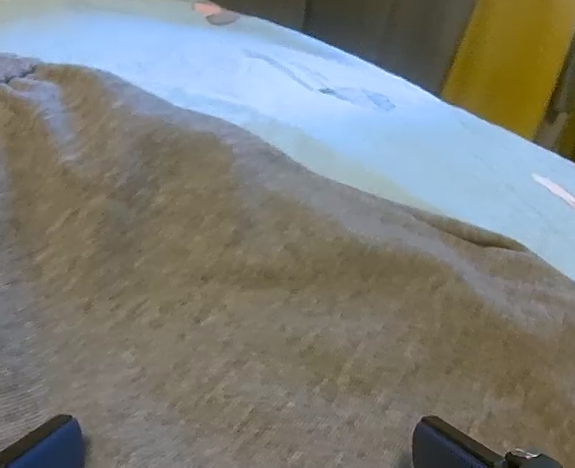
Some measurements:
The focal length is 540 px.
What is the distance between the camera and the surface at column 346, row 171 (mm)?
373 millimetres
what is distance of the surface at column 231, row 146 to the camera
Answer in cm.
25.3 centimetres
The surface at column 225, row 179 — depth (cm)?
23.7 centimetres
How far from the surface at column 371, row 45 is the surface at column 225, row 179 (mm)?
993 millimetres
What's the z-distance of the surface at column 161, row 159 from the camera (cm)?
23.6 centimetres
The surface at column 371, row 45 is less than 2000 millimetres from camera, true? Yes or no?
yes
